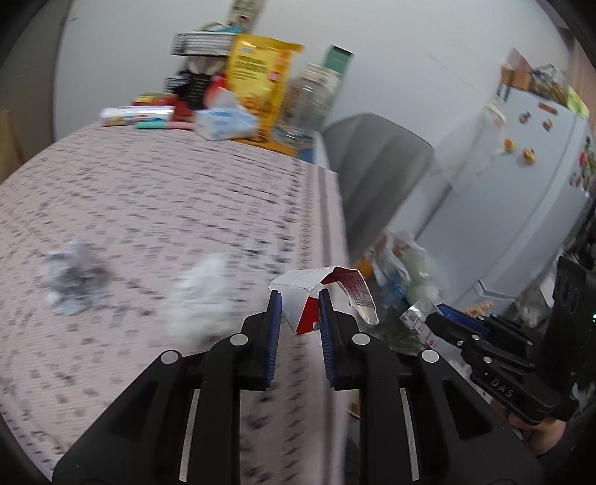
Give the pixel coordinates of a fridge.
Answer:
(522,187)

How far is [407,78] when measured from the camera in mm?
702

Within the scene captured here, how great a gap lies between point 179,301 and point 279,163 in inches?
13.76

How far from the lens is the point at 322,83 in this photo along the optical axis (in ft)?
1.532

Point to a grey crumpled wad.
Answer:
(73, 280)

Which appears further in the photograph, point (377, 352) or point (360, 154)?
point (360, 154)

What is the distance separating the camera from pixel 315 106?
505mm

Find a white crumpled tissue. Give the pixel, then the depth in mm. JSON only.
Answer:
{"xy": [203, 295], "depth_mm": 190}

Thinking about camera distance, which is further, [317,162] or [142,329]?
[317,162]

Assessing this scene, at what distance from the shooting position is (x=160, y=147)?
0.361 meters

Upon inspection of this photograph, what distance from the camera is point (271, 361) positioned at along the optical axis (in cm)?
7.2

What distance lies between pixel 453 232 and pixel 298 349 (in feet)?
3.439

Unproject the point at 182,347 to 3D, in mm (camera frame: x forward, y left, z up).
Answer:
(148, 90, -84)

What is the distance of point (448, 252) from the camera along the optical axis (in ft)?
3.010

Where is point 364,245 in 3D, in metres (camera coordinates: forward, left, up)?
(0.718, -0.214, -0.020)

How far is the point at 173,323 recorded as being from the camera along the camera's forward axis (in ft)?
0.521

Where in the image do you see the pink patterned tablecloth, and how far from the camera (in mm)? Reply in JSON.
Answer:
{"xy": [186, 194], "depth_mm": 286}

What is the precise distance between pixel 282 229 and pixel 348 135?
2.317 feet

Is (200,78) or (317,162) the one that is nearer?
(317,162)

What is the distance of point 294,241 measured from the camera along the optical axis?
28.7cm

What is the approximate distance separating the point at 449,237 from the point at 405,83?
728 millimetres
